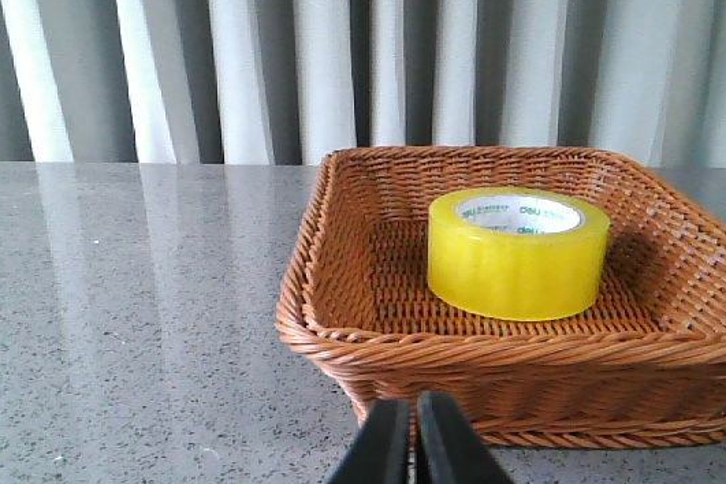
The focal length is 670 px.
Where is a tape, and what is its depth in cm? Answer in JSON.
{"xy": [514, 252], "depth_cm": 37.4}
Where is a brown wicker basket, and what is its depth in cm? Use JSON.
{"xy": [685, 383], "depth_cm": 27.5}
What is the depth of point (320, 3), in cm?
69.5
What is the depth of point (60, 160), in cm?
74.5
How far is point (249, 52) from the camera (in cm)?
70.7
